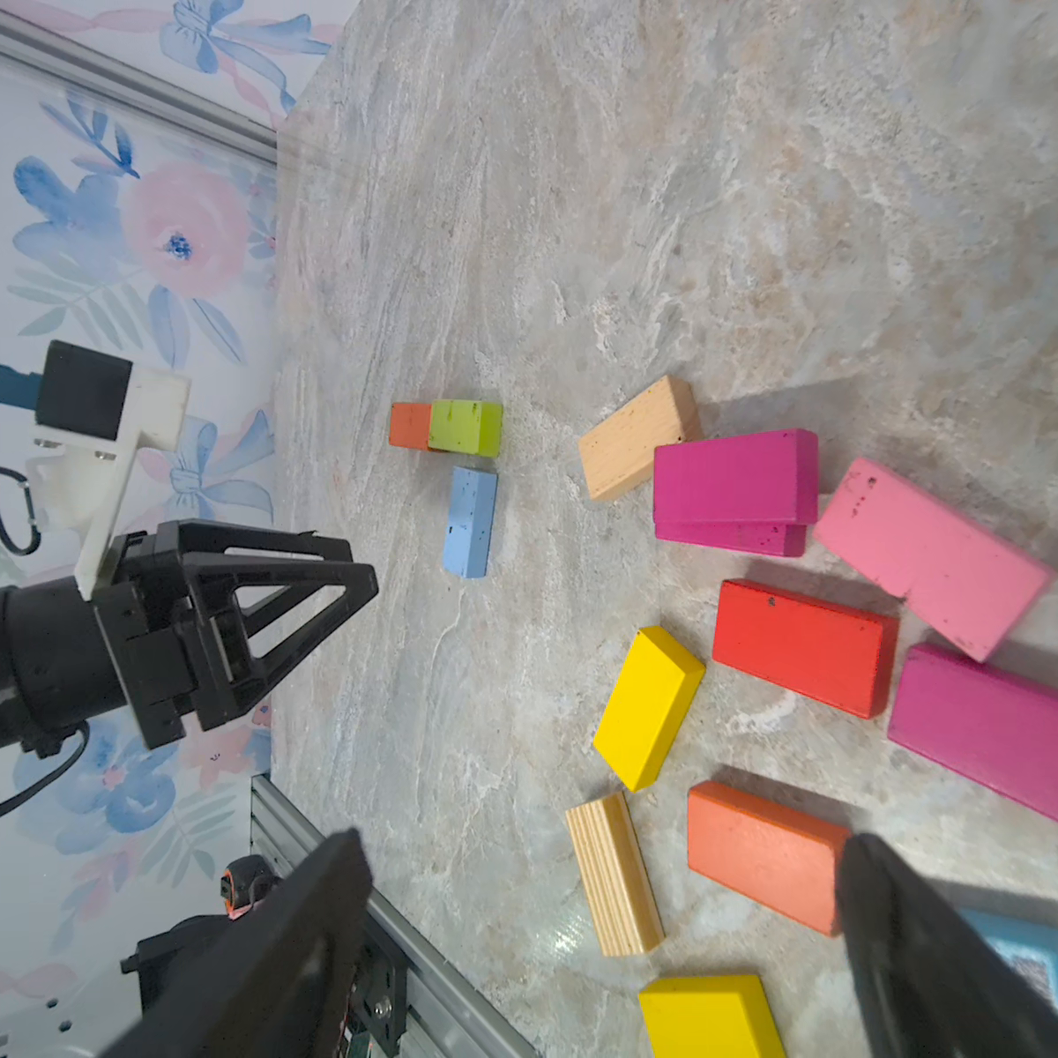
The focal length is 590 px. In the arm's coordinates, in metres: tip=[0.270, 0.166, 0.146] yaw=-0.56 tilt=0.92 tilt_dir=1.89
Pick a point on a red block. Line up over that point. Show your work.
Red block: at (823, 648)
Where the gripper would land: (900, 731)
Error right in the image ≈ -0.024 m
Error up in the image ≈ 0.021 m
Image right, in the arm's axes = (cos(yaw), sin(yaw)) = (cos(-0.56), sin(-0.56)) = (0.847, -0.531)
Image up, in the arm's axes = (-sin(yaw), cos(yaw)) = (0.531, 0.847)
Move = error right · image right + error up · image up = -0.024 · (0.847, -0.531) + 0.021 · (0.531, 0.847) = (-0.009, 0.031) m
Goal = tip + move = (0.270, 0.166) + (-0.009, 0.031) = (0.261, 0.197) m
Length of the move = √((-0.009)² + 0.031²) = 0.032 m
Already lined up (within 0.02 m)? 0.032 ≥ 0.02, so no
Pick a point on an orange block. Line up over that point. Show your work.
Orange block: at (758, 846)
Where the gripper would land: (900, 731)
Error right in the image ≈ -0.052 m
Error up in the image ≈ -0.048 m
Image right, in the arm's axes = (cos(yaw), sin(yaw)) = (cos(-0.56), sin(-0.56)) = (0.847, -0.531)
Image up, in the arm's axes = (-sin(yaw), cos(yaw)) = (0.531, 0.847)
Move = error right · image right + error up · image up = -0.052 · (0.847, -0.531) + (-0.048) · (0.531, 0.847) = (-0.070, -0.013) m
Goal = tip + move = (0.270, 0.166) + (-0.070, -0.013) = (0.200, 0.153) m
Length of the move = √((-0.070)² + (-0.013)²) = 0.071 m
Already lined up (within 0.02 m)? 0.071 ≥ 0.02, so no
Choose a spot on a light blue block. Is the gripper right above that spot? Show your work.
Light blue block: at (470, 482)
Where the gripper would land: (900, 731)
Error right in the image ≈ -0.241 m
Error up in the image ≈ 0.094 m
Image right, in the arm's axes = (cos(yaw), sin(yaw)) = (cos(-0.56), sin(-0.56)) = (0.847, -0.531)
Image up, in the arm's axes = (-sin(yaw), cos(yaw)) = (0.531, 0.847)
Move = error right · image right + error up · image up = -0.241 · (0.847, -0.531) + 0.094 · (0.531, 0.847) = (-0.154, 0.208) m
Goal = tip + move = (0.270, 0.166) + (-0.154, 0.208) = (0.116, 0.374) m
Length of the move = √((-0.154)² + 0.208²) = 0.259 m
Lined up (within 0.02 m)? 0.259 ≥ 0.02, so no
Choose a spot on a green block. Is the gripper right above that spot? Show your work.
Green block: at (465, 420)
Where the gripper would land: (900, 731)
Error right in the image ≈ -0.245 m
Error up in the image ≈ 0.130 m
Image right, in the arm's axes = (cos(yaw), sin(yaw)) = (cos(-0.56), sin(-0.56)) = (0.847, -0.531)
Image up, in the arm's axes = (-sin(yaw), cos(yaw)) = (0.531, 0.847)
Move = error right · image right + error up · image up = -0.245 · (0.847, -0.531) + 0.130 · (0.531, 0.847) = (-0.138, 0.240) m
Goal = tip + move = (0.270, 0.166) + (-0.138, 0.240) = (0.132, 0.406) m
Length of the move = √((-0.138)² + 0.240²) = 0.277 m
Lined up (within 0.02 m)? 0.277 ≥ 0.02, so no
